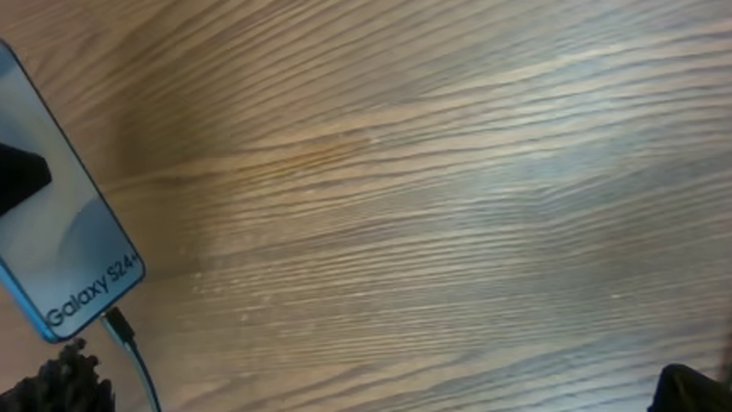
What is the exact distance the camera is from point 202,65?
1.318ft

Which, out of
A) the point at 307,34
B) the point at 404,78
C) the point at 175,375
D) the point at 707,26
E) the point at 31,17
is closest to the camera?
the point at 707,26

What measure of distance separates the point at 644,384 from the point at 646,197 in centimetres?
10.6

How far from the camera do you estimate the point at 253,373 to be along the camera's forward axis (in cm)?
40.4

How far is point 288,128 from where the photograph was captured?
379 millimetres

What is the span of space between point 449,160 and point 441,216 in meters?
0.035

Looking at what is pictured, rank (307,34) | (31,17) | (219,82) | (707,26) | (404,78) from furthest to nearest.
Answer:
1. (31,17)
2. (219,82)
3. (307,34)
4. (404,78)
5. (707,26)

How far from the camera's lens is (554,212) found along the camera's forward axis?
1.049 feet

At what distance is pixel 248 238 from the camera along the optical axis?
398 mm

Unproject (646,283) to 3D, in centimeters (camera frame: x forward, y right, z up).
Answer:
(30.4, 15.9, -4.4)

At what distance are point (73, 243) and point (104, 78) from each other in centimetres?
18.0

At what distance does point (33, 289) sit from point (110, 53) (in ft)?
0.726

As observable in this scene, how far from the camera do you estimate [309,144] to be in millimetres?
375

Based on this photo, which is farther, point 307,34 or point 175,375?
point 175,375

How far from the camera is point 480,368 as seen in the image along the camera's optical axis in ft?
1.125

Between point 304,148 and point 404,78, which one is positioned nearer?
point 404,78

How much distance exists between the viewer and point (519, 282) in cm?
33.0

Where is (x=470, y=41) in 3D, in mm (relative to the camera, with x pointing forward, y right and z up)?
(330, 64, 100)

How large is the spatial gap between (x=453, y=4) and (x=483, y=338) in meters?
0.207

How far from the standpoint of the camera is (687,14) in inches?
11.27

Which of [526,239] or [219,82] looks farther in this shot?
[219,82]

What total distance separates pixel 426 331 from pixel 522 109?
151mm

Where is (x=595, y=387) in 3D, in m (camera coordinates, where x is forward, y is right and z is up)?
(0.318, 0.135, -0.106)
